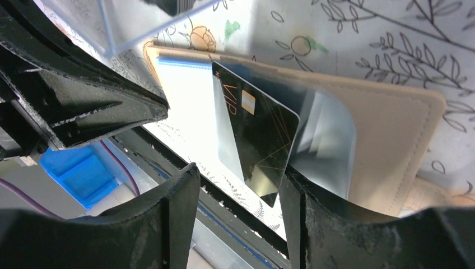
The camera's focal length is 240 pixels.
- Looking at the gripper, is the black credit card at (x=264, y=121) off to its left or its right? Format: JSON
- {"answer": "right"}
